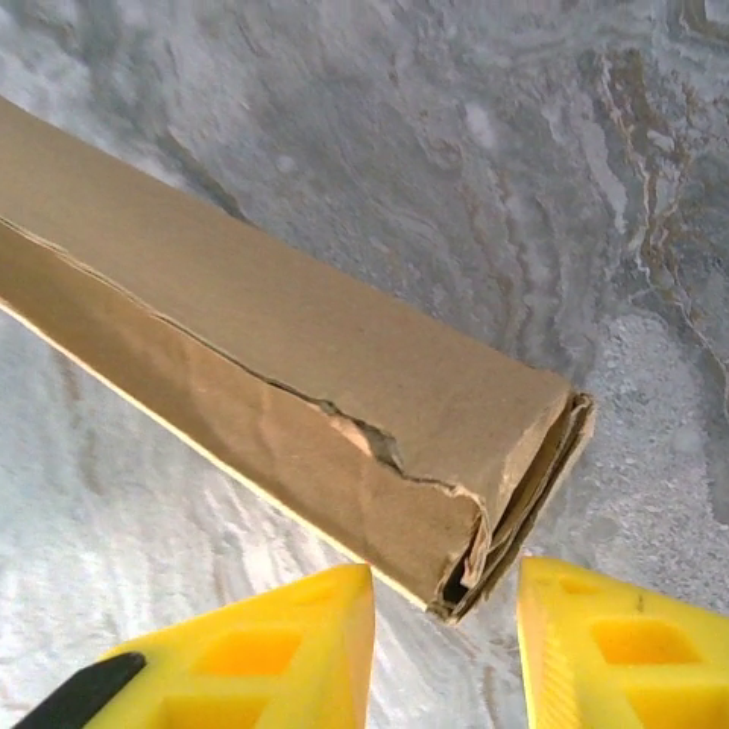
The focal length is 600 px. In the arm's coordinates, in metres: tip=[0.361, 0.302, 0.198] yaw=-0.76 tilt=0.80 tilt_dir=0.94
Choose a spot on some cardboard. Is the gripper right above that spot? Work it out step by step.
Cardboard: at (409, 441)
Going straight down, the gripper lands at: (462, 587)
Error right in the image: about -0.004 m
Error up in the image: about 0.022 m
Image right, in the arm's axes = (cos(yaw), sin(yaw)) = (cos(-0.76), sin(-0.76)) = (0.725, -0.689)
Image up, in the arm's axes = (-sin(yaw), cos(yaw)) = (0.689, 0.725)
Move = error right * image right + error up * image up = -0.004 * (0.725, -0.689) + 0.022 * (0.689, 0.725) = (0.012, 0.019) m
Target = tip + move = (0.361, 0.302) + (0.012, 0.019) = (0.373, 0.321) m
Length of the move = sqrt(0.012^2 + 0.019^2) = 0.022 m
Lined up (within 0.02 m)? 0.022 >= 0.02, so no
